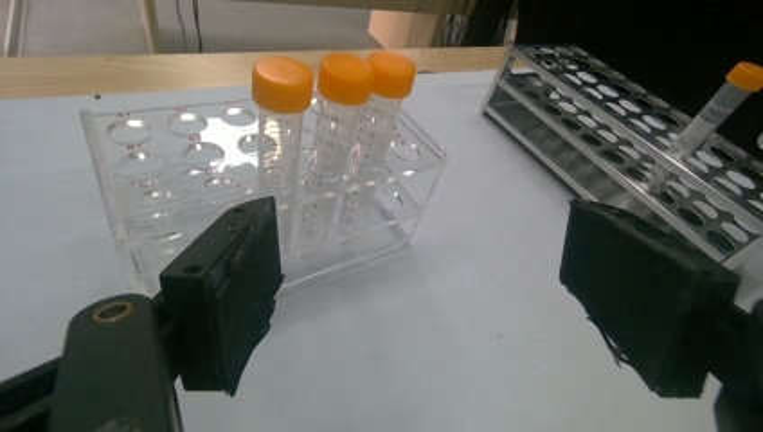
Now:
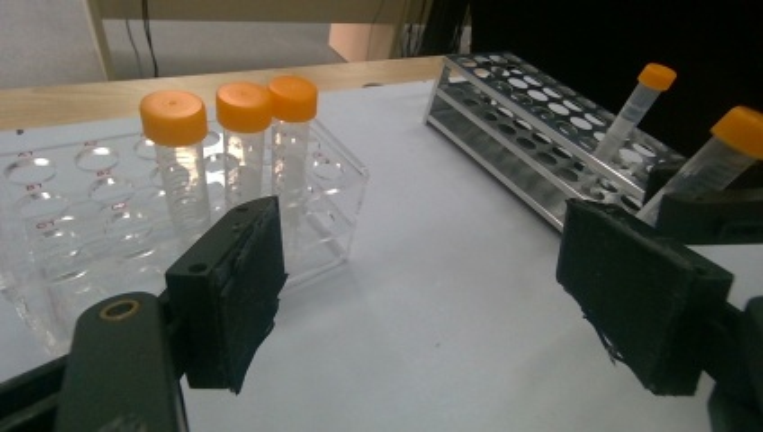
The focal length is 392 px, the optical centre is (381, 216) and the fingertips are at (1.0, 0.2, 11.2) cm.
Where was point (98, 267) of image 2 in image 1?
[192, 229]
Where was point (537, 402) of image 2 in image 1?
[599, 401]
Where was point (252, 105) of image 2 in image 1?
[355, 77]
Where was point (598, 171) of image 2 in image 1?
[670, 172]
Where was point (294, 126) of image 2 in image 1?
[387, 103]
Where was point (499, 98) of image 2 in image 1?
[567, 91]
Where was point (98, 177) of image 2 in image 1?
[189, 141]
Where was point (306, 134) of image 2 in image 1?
[396, 112]
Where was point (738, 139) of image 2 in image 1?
out of view
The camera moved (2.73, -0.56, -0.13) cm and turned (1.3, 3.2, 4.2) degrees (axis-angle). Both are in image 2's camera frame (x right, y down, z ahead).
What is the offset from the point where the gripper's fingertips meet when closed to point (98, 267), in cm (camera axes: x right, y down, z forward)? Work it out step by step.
Same point in image 1: (192, 229)
Lens distortion: small
Without the rotation = (192, 229) rotated by (-1.3, -3.2, -4.2) degrees = (166, 253)
Disparity in x = 166 - 98 = 68 px
Pixels from centre = 166 - 381 = -215 px
Depth = (focal length · move right - pixels from centre · move ahead) / disparity = (392 · 2.73 - (-215) · (-0.13)) / 68 = (1070.16 - 27.95) / 68 = 1042.21 / 68 = 15.3 cm
Right of the camera ≈ -11.2 cm
Down from the camera ≈ 2.0 cm
Offset = (right, down, depth) - fingertips = (-11.2, 2.0, 15.3) - (1.0, 0.2, 11.2) = (-12.2, 1.8, 4.1) cm
Is that point where the fingertips would close? no
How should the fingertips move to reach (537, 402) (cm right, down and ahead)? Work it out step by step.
Same point in image 1: (599, 401)
Lens distortion: small
Without the rotation = (599, 401) rotated by (-1.3, -3.2, -4.2) degrees = (586, 391)
Disparity in x = 586 - 537 = 49 px
Pixels from centre = 586 - 381 = 205 px
Depth = (focal length · move right - pixels from centre · move ahead) / disparity = (392 · 2.73 - 205 · (-0.13)) / 49 = (1070.16 - (-26.65)) / 49 = 1096.81 / 49 = 22.4 cm
Right of the camera = (x - centre x) · depth / focal length = (537 - 381) · 22.4 / 392 = 8.9 cm
Down from the camera = (y - centre y) · depth / focal length = (402 - 216) · 22.4 / 392 = 10.6 cm
Offset = (right, down, depth) - fingertips = (8.9, 10.6, 22.4) - (1.0, 0.2, 11.2) = (7.9, 10.4, 11.2) cm
Is that point where the fingertips would close? no
